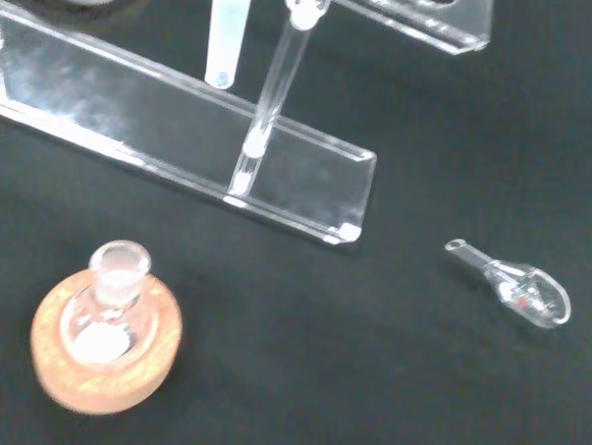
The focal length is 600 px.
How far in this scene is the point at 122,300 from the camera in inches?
12.54

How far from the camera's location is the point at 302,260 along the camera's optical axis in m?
0.440

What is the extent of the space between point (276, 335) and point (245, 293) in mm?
36

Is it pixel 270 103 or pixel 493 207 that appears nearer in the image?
pixel 270 103

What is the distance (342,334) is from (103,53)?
295 millimetres

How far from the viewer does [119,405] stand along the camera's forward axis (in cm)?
33.4

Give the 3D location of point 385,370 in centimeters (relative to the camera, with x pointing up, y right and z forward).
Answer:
(-10.2, 6.1, 41.1)

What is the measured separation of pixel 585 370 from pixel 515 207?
151 millimetres

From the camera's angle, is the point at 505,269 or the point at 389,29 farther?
the point at 389,29

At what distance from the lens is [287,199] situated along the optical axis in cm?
46.5

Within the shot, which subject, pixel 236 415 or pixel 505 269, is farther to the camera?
pixel 505 269

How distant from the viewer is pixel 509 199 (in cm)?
54.3

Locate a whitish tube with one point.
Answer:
(222, 44)

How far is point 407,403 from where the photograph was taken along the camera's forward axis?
15.85 inches

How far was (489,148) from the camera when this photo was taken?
57.5cm

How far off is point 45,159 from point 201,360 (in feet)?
0.589

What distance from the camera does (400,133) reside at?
1.801ft

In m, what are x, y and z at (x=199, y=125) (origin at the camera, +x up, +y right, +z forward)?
(0.078, -0.077, 0.479)
